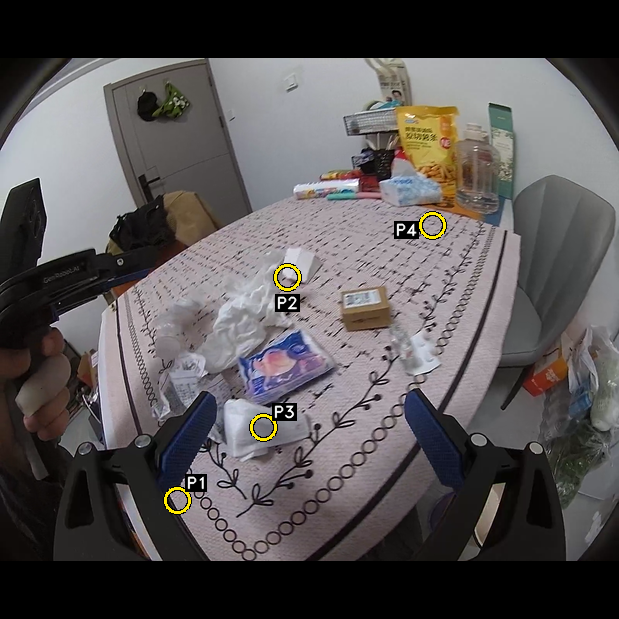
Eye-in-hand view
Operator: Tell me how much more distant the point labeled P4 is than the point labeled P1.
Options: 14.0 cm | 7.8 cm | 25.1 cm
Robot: 25.1 cm
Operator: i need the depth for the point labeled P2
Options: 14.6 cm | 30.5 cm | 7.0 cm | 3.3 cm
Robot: 30.5 cm
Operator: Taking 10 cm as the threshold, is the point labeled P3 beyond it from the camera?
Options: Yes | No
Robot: Yes
